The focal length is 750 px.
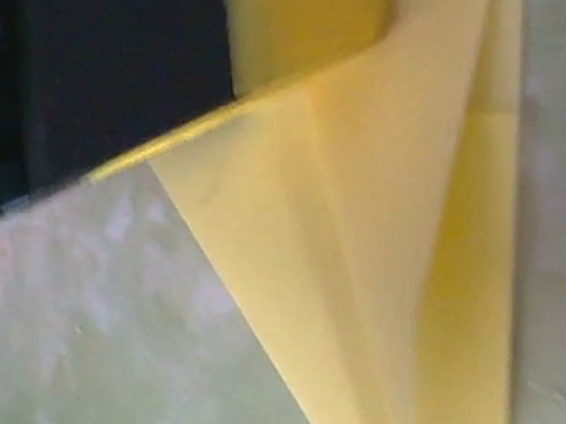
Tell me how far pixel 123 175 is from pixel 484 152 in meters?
0.098

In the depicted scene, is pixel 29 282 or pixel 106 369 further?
pixel 29 282

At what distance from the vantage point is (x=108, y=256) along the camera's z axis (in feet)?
0.658

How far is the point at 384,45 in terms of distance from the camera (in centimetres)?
14.1

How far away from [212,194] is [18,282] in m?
0.095

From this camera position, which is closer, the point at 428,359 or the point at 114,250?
the point at 428,359

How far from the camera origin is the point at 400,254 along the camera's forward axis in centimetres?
14.4

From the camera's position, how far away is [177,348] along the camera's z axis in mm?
186

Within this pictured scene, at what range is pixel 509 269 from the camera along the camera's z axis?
131mm

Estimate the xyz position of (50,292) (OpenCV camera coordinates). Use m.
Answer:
(-0.070, 0.024, 0.220)

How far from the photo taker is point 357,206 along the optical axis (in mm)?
149

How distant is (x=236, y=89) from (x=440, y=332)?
0.197ft

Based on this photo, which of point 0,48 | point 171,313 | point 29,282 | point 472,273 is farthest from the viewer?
point 29,282

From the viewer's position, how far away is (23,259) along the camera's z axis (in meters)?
0.229

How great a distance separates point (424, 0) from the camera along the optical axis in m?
0.136

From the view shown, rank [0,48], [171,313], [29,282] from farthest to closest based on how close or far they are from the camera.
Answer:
[29,282] → [171,313] → [0,48]

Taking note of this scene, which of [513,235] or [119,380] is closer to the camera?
[513,235]

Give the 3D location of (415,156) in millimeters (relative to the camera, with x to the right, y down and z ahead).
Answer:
(24, -10, 140)

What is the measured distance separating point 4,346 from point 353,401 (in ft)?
0.455

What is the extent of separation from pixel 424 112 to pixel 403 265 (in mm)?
29

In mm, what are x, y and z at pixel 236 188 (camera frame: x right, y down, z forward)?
(-11, -5, 168)

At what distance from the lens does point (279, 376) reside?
6.51 inches
